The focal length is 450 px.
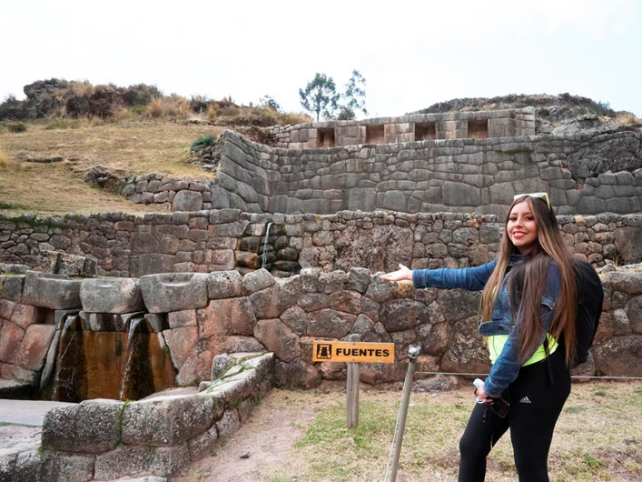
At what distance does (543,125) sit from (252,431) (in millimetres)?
20141

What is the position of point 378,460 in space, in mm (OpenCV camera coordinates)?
(379, 1453, 2966)

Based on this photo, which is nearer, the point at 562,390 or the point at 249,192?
the point at 562,390

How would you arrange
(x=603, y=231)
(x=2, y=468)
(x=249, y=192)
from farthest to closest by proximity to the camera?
(x=249, y=192)
(x=603, y=231)
(x=2, y=468)

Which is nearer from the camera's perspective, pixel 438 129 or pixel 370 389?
pixel 370 389

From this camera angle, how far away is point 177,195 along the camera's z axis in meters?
11.1

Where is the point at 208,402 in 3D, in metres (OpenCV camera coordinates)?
(-0.82, 1.17, 3.27)

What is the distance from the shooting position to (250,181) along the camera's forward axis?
41.1 ft

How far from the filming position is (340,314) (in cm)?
451

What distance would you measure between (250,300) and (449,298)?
2024 millimetres

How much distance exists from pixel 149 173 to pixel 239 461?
10307 mm

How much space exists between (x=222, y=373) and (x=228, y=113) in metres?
19.9

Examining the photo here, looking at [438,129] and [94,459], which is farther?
[438,129]

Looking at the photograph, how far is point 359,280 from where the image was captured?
4.54 m

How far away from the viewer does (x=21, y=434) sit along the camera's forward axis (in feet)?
11.7

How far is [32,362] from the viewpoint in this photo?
5.11 metres

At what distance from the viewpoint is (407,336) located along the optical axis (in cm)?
446

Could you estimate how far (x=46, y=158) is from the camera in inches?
532

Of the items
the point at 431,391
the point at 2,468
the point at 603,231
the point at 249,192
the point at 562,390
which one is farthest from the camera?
the point at 249,192

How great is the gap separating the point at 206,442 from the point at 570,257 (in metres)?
2.66

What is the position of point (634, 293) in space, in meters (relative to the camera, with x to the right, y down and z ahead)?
(3.08, 0.51, 4.36)

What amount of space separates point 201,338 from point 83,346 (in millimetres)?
1387

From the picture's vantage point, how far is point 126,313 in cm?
486
